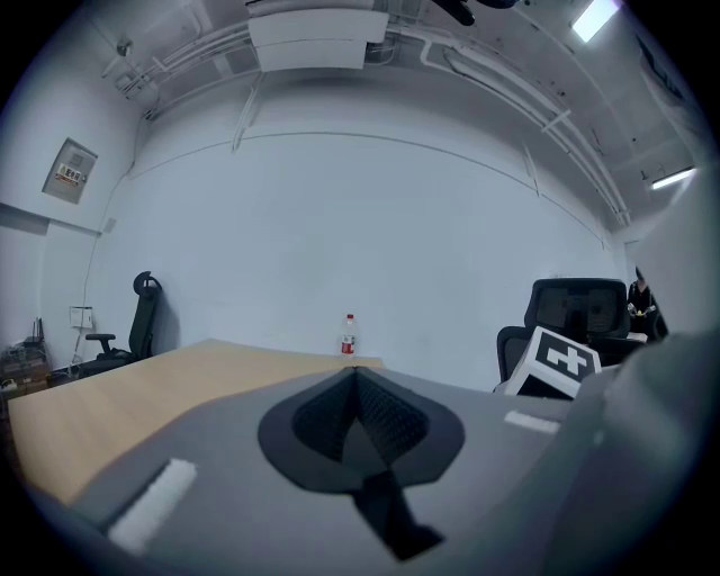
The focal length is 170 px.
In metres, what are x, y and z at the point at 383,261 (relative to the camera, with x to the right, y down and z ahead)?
(0.136, -0.134, 0.910)

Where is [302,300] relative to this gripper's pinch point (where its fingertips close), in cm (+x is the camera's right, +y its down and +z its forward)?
(-30.1, 2.5, 75.4)

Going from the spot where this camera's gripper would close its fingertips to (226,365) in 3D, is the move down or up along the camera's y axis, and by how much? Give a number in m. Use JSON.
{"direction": "down", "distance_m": 0.277}

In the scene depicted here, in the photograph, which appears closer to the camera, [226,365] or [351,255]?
[226,365]

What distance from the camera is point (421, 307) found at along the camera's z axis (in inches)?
36.06

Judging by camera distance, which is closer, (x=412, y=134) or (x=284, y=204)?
(x=284, y=204)

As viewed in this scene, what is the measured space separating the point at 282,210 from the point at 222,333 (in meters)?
0.798

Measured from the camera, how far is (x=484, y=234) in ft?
3.227

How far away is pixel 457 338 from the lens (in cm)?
92.8

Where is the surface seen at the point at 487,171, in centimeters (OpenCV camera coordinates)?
(105.6, -93.5, 102.6)

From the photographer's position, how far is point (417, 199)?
0.950m

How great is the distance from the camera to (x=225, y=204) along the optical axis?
850 millimetres

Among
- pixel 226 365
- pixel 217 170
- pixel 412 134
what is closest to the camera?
pixel 226 365

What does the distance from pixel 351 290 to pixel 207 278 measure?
0.873 meters

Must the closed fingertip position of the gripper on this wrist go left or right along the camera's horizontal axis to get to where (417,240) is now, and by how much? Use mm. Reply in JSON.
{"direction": "right", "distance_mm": 339}

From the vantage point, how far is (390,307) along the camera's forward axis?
90.0 cm

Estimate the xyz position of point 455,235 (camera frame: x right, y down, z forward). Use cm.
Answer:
(61.0, -31.7, 96.0)

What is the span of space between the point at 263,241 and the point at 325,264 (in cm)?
38.1

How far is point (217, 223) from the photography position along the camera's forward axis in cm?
84.1

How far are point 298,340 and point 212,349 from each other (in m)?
0.460

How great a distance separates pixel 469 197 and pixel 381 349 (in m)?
1.175

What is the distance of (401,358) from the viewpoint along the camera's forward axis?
0.891 metres

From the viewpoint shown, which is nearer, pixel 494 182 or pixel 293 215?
pixel 293 215

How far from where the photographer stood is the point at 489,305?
96.1 centimetres

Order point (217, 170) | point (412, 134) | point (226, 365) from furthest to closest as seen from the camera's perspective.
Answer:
point (412, 134), point (217, 170), point (226, 365)

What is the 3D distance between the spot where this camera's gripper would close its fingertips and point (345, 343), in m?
0.736

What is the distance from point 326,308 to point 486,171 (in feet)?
5.265
